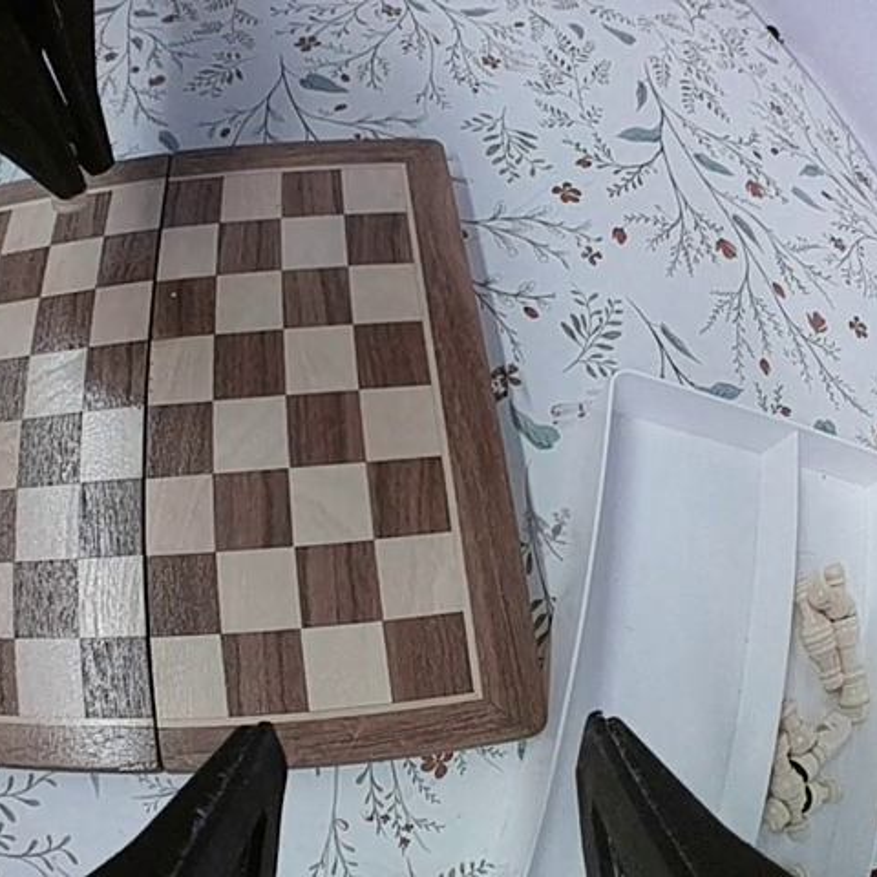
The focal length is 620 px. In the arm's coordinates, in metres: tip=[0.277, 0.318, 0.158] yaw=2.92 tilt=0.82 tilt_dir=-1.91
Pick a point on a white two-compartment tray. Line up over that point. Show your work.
White two-compartment tray: pixel (728, 501)
Going straight down, the gripper lands at: (384, 706)
Gap right in the image ≈ 0.167 m
Gap up in the image ≈ 0.081 m
Image right, in the arm's axes = (cos(yaw), sin(yaw)) = (cos(2.92), sin(2.92)) = (-0.976, 0.220)
Image up, in the arm's axes = (-sin(yaw), cos(yaw)) = (-0.220, -0.976)
Move = gap right × image right + gap up × image up = 0.167 × (-0.976, 0.220) + 0.081 × (-0.220, -0.976) = (-0.181, -0.042) m
New position = tip + move = (0.277, 0.318) + (-0.181, -0.042) = (0.096, 0.276) m
Length of the move = √((-0.181)² + (-0.042)²) = 0.186 m
Lined up before the move (within 0.02 m)? 0.186 ≥ 0.02, so no
